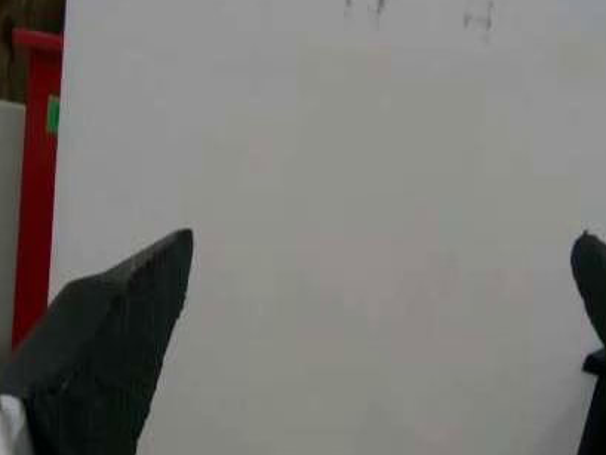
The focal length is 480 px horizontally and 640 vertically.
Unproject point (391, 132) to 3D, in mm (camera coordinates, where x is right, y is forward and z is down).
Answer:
(89, 473, -70)

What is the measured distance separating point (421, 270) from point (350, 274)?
7.3cm

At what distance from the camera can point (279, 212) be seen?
508 mm

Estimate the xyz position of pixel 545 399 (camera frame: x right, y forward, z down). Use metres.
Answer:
(0.248, 0.466, 0.131)

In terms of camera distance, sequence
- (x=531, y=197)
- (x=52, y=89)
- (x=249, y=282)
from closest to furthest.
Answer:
(x=531, y=197) < (x=249, y=282) < (x=52, y=89)

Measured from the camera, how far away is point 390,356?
19.61 inches

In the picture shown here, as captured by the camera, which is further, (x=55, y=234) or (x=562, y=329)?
(x=55, y=234)

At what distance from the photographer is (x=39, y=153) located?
0.69 m

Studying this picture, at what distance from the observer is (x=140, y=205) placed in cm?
54.0

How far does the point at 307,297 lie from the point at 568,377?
273 millimetres

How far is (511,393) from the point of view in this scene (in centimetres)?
47.3

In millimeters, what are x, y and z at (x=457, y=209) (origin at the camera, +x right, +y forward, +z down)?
(154, 467, -13)

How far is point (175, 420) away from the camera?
0.56m

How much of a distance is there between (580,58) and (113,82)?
469mm

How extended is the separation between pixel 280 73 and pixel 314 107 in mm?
43

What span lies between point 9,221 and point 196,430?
0.48 m

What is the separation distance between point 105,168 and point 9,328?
47.8 cm

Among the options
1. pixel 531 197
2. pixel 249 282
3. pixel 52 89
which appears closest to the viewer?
pixel 531 197

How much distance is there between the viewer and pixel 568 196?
44.2 centimetres

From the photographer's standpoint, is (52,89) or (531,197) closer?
(531,197)

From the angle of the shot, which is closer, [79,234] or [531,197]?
[531,197]

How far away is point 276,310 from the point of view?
0.52 m

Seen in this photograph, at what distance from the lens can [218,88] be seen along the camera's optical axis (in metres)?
0.51
